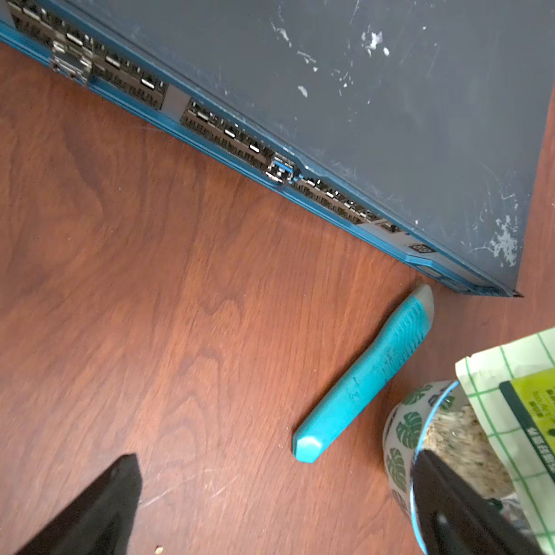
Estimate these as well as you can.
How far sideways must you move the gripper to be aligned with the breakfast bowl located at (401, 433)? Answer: Right by 3.3 inches
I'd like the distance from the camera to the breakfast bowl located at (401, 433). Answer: Approximately 8.3 inches
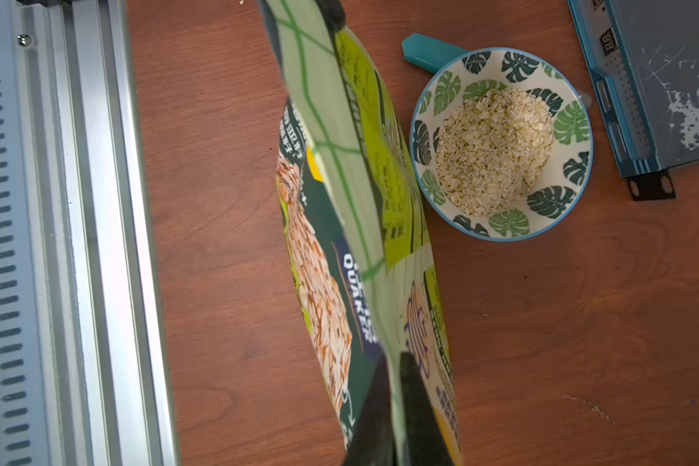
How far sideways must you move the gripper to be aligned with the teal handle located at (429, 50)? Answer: Right by 0.9 inches
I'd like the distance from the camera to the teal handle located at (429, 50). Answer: Approximately 10.9 inches
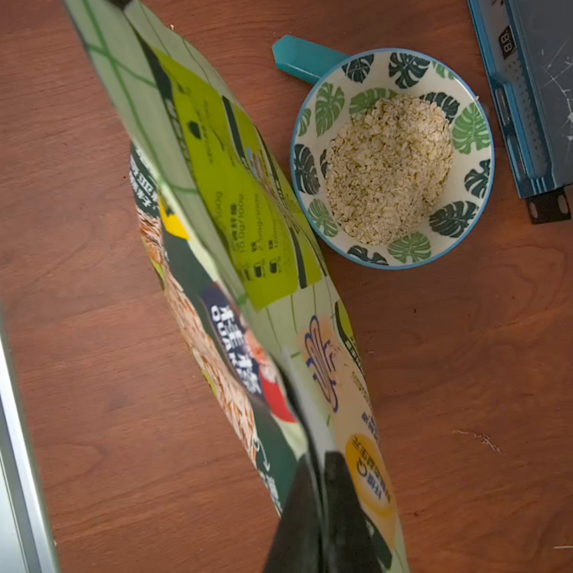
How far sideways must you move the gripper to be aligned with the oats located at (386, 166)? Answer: Right by 1.6 inches
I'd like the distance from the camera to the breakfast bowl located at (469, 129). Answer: Approximately 9.7 inches
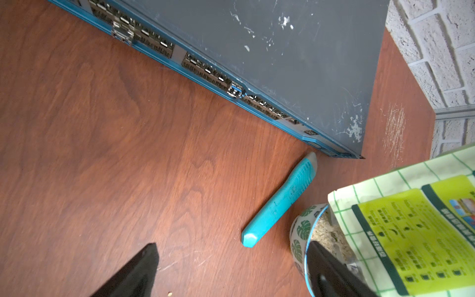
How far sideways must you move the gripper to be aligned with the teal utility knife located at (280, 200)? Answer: Right by 2.4 inches
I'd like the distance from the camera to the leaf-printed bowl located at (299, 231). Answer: Approximately 8.3 inches
